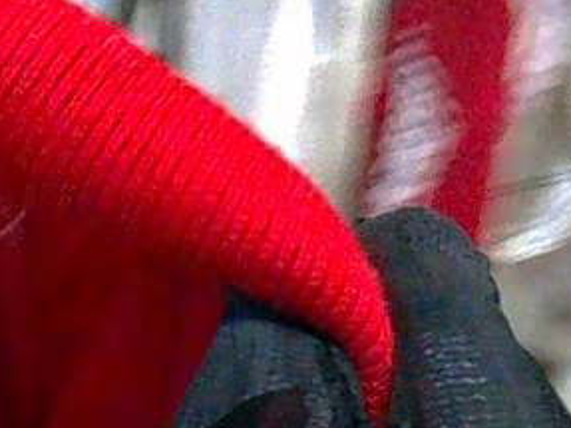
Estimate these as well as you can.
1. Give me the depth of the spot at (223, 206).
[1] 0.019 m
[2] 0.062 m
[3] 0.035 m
2
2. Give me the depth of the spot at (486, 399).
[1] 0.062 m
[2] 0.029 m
1
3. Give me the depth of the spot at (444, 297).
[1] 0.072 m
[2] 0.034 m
1
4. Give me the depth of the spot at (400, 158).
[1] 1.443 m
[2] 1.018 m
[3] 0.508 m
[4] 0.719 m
4
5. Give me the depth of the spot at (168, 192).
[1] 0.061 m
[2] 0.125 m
1
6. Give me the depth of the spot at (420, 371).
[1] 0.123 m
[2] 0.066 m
2
